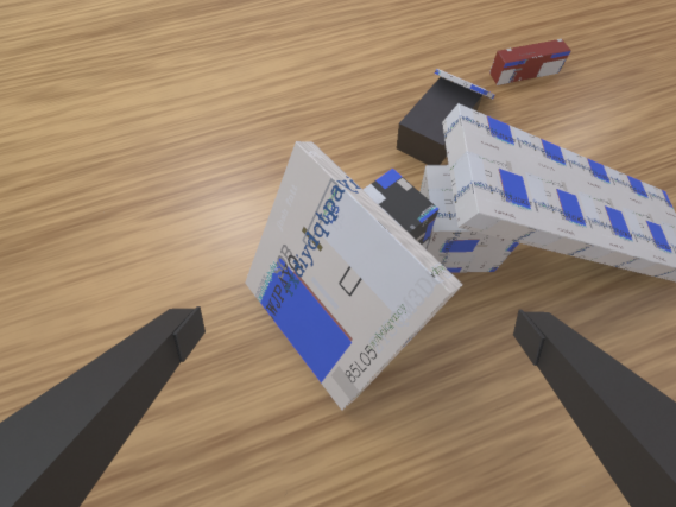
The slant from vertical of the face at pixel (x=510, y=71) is 0°.
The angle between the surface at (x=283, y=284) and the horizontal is 54°.
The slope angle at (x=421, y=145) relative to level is 90°.
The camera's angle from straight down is 26°.
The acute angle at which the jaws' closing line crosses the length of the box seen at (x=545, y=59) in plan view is 15°.
